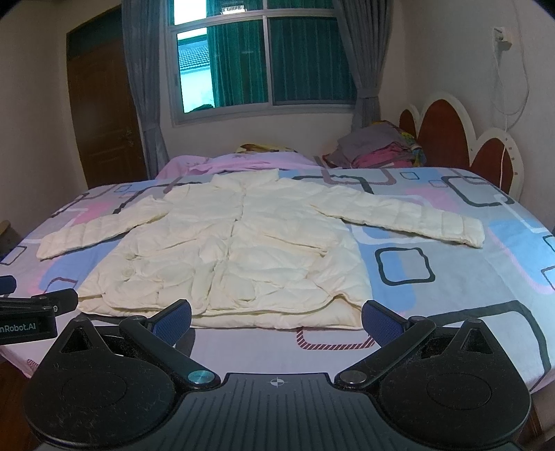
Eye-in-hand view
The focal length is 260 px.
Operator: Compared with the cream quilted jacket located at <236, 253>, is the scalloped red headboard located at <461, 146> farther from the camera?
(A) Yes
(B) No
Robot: A
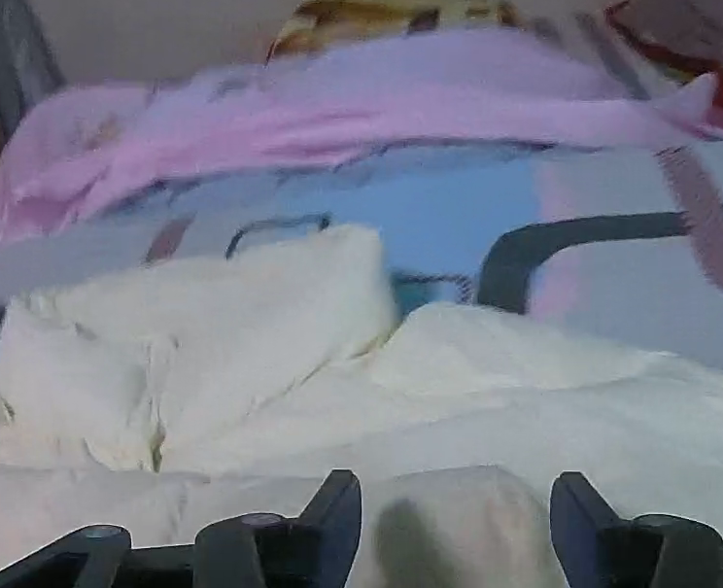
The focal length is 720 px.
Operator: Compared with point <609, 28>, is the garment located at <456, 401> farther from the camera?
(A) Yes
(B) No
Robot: B
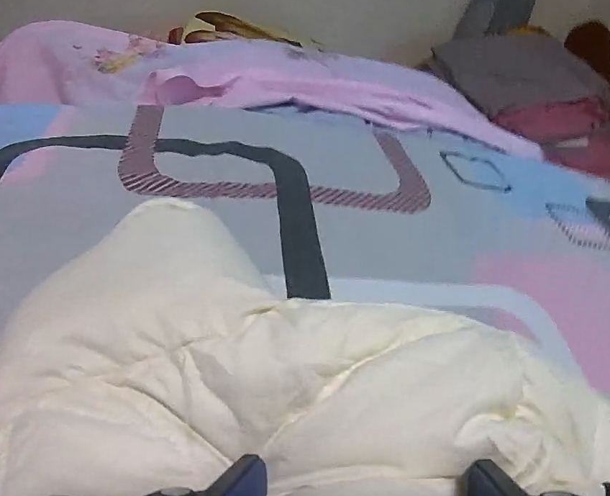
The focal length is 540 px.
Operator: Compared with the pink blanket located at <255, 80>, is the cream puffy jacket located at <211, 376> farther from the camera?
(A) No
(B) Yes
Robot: A
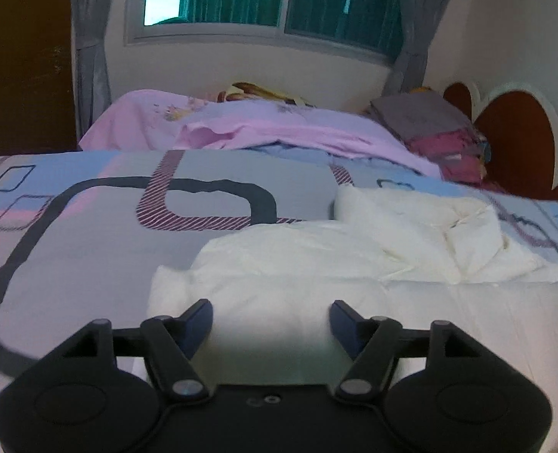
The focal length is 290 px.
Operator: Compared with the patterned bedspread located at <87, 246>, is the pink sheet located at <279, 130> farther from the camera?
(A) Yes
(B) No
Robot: A
